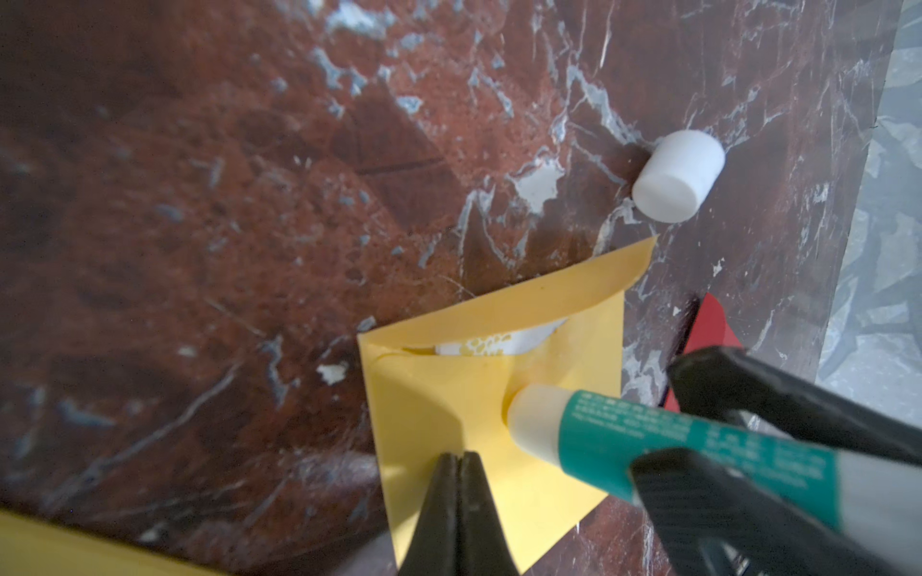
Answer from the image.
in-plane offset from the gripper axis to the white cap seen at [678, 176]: right by 7.6 centimeters; up by 6.9 centimeters
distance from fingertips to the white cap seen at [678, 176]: 11.7 centimeters
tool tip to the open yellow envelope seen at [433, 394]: 2.4 centimeters
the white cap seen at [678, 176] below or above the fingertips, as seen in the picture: above
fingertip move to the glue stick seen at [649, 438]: right by 4.4 centimeters; up by 2.4 centimeters; back by 1.0 centimeters
